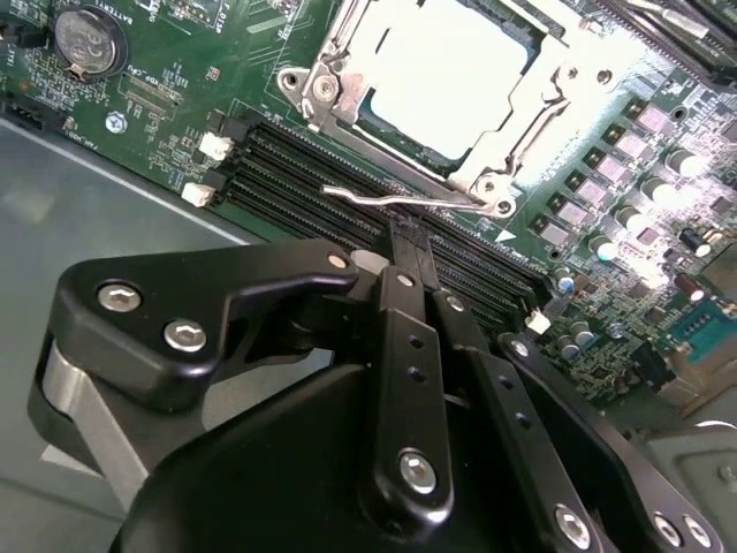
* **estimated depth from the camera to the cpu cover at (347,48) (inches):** 5.9
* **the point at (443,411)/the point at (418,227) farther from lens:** point at (418,227)
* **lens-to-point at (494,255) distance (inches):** 7.5
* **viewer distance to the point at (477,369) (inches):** 3.8
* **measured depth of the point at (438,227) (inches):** 7.3
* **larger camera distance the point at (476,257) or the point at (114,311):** point at (476,257)
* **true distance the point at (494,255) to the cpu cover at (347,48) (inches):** 3.9
